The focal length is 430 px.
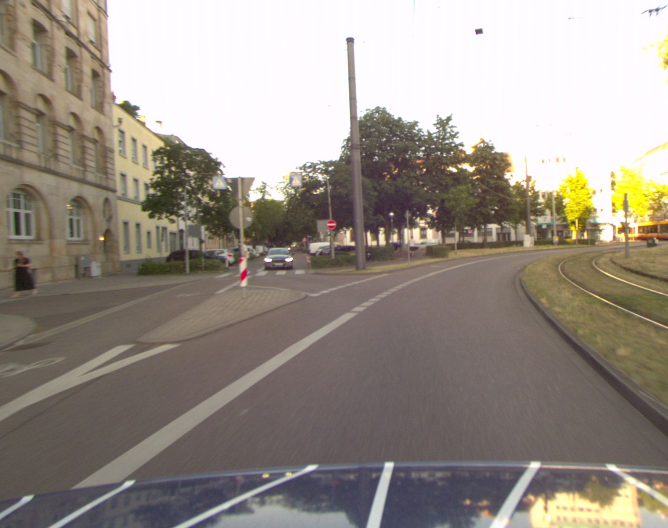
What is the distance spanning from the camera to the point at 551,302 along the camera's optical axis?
9.15 meters

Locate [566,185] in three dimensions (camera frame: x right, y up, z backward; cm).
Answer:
(3234, 1082, -5549)

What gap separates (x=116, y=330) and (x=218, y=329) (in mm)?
2820

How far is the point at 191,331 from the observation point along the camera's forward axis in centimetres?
828

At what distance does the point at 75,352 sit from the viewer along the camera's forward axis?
25.9 feet

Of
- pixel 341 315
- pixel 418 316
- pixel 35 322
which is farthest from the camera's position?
pixel 35 322

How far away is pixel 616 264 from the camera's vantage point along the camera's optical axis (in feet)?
58.9

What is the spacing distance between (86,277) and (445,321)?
24698 mm

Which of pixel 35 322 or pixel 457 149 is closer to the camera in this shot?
pixel 35 322

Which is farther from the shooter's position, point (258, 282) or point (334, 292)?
point (258, 282)

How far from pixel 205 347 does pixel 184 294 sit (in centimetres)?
986

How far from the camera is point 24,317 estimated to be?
1248 centimetres

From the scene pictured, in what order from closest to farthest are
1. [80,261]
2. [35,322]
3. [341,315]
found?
[341,315] < [35,322] < [80,261]

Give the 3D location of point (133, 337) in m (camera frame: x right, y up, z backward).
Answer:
(-3.62, -1.34, -8.66)

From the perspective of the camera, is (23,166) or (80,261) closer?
(23,166)

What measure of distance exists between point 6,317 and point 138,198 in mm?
21893

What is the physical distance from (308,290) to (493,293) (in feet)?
19.4

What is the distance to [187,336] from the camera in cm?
795

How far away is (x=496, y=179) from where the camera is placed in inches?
1756

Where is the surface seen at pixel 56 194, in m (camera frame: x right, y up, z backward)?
(-13.66, 3.55, -23.73)

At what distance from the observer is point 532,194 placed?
155ft

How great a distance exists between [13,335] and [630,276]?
1723 centimetres

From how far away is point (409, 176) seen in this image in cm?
3582
